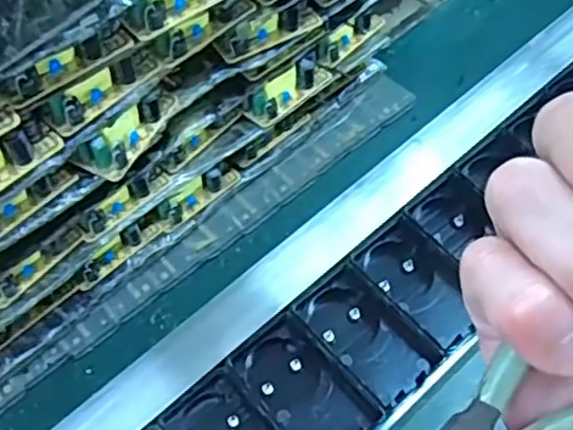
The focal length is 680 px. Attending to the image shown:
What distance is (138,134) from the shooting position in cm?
35.9

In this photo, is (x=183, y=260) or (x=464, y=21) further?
(x=464, y=21)

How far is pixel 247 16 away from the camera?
1.228 ft

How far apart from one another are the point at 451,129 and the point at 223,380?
8.00 inches

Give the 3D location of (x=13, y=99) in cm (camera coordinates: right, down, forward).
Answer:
(-11.9, -5.0, 29.4)

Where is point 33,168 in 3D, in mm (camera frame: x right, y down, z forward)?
(-119, -21, 314)

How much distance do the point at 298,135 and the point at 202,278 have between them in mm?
121

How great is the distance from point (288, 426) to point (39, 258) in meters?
0.172

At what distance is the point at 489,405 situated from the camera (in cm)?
17.7

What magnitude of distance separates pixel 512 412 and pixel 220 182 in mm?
291

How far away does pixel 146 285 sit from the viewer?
0.421m

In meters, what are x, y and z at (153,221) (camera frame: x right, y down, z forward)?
(-0.086, 0.004, 0.433)

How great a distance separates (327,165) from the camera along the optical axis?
18.86 inches

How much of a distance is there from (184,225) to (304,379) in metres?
0.142

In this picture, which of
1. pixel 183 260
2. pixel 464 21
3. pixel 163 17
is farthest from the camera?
pixel 464 21

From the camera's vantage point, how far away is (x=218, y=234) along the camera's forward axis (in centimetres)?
44.3

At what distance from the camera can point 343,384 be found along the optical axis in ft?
1.089

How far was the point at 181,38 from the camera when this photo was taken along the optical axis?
0.350 meters

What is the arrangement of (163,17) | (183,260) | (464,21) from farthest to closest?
(464,21)
(183,260)
(163,17)

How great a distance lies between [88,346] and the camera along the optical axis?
402mm

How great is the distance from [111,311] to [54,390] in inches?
2.27
